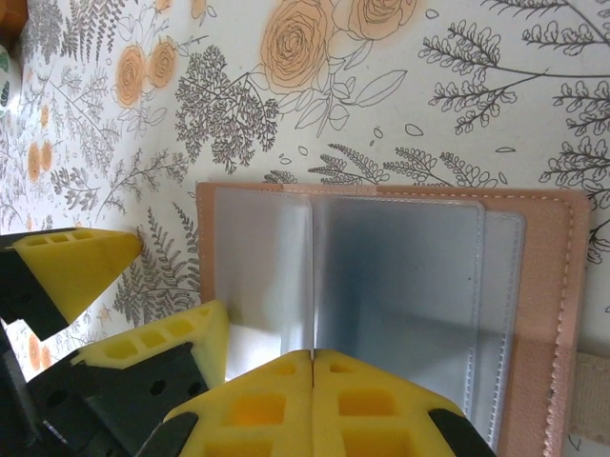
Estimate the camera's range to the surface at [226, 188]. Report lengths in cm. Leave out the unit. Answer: 18.1
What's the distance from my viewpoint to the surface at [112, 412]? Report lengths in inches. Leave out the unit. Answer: 4.7
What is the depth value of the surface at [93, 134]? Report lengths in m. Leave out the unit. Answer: 0.286
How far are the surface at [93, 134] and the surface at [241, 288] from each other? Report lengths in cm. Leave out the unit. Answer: 20.1
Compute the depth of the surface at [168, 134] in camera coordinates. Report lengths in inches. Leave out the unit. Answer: 8.6
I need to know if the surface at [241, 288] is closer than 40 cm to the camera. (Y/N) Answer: Y
